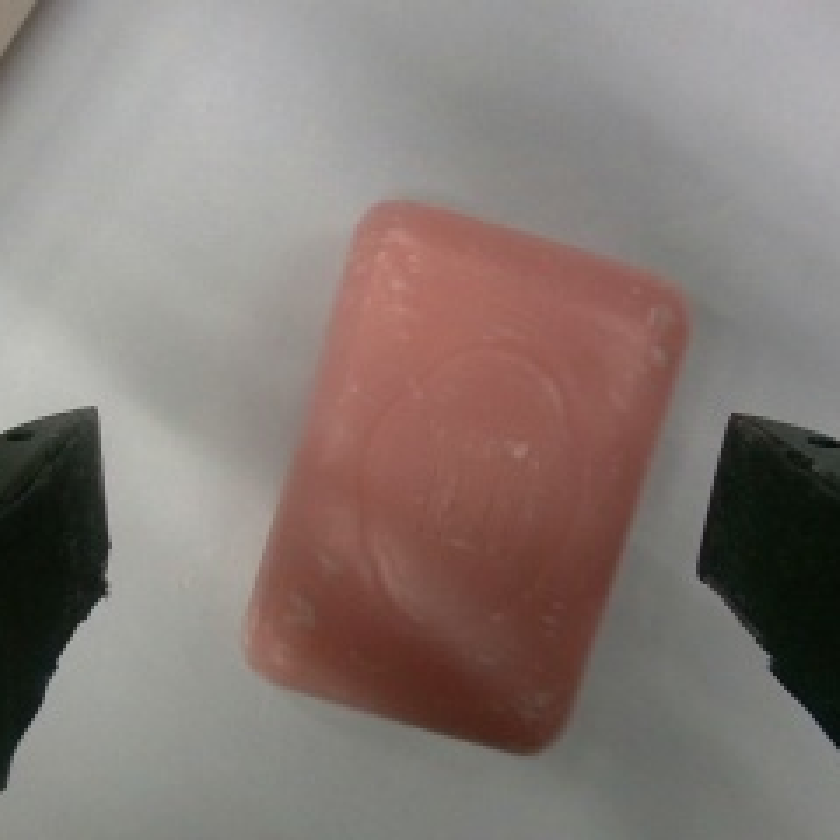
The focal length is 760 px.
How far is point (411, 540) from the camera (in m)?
0.112
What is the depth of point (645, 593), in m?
0.141
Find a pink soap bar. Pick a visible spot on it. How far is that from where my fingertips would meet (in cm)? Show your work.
Where the fingertips would meet: pixel (387, 463), depth ≈ 11.2 cm
Pink soap bar: pixel (505, 344), depth ≈ 10.9 cm
Forward = object depth - fingertip depth = 10.9 - 11.2 = -0.3 cm
Right of the fingertips ≈ 1.7 cm
Down from the fingertips ≈ -1.7 cm
Total distance = √(forward² + right² + down²) = √((-0.3)² + 1.7² + (-1.7)²) = 2.4 cm
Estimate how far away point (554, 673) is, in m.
0.113
